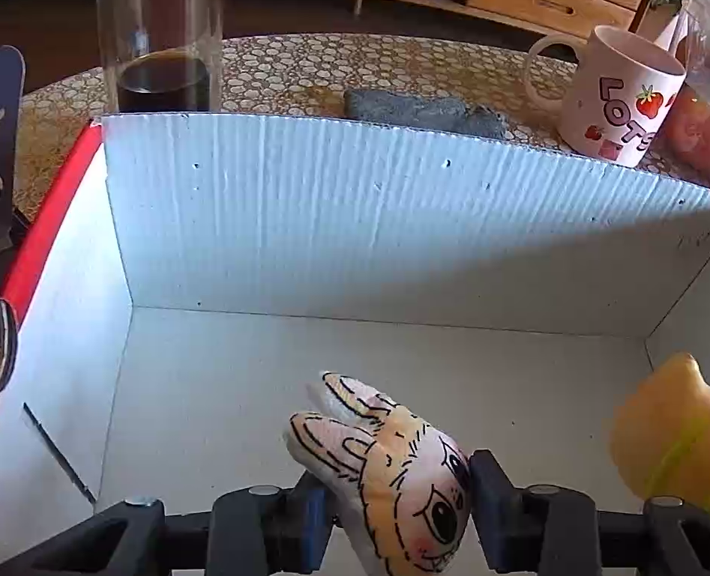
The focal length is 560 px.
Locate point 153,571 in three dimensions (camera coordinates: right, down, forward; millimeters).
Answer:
(-34, 46, 80)

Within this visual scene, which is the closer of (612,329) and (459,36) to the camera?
(612,329)

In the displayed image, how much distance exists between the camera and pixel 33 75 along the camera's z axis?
1283mm

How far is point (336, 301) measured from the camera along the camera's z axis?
0.258m

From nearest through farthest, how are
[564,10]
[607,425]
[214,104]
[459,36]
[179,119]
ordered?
[179,119]
[607,425]
[214,104]
[564,10]
[459,36]

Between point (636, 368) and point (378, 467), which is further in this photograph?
point (636, 368)

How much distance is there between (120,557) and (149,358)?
0.576 ft

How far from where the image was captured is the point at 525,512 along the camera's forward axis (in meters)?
0.098

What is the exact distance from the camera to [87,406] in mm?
189

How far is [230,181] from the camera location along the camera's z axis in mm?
208

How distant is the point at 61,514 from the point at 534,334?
23.2 centimetres

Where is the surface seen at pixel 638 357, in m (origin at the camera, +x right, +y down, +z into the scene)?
(0.153, 0.036, 0.276)

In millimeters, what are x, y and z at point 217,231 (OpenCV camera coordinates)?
(-56, -23, 225)

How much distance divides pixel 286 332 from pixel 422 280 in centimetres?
6.7

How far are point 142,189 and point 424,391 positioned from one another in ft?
0.489

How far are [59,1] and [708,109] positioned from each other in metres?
1.990

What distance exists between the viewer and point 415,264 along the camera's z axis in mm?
242

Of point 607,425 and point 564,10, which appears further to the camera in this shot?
point 564,10

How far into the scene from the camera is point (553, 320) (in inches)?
10.64

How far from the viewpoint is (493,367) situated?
0.262m

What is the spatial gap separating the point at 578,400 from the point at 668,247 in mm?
86

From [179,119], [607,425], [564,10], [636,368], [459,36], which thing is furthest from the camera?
[459,36]

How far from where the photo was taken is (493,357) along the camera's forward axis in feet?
0.871
